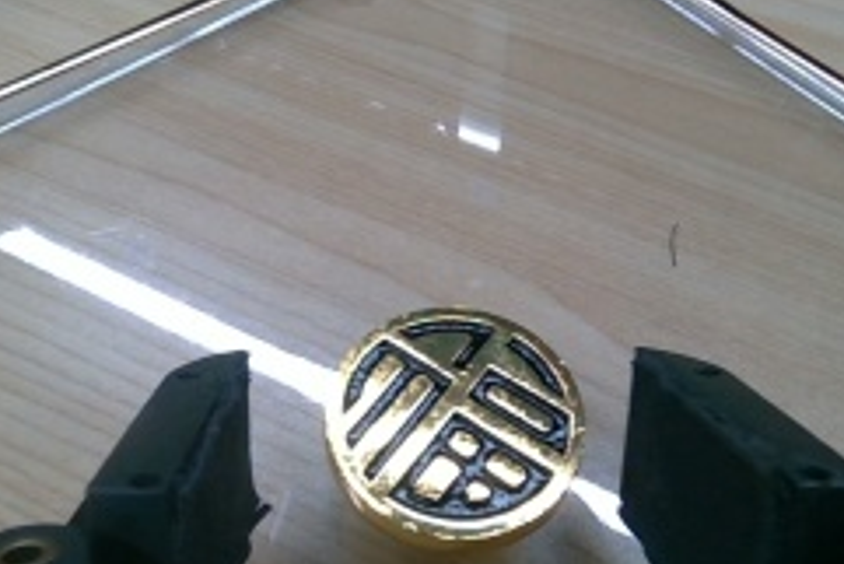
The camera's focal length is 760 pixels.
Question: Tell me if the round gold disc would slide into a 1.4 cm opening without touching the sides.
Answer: nope

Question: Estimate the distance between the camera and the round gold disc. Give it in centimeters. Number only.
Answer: 9.7

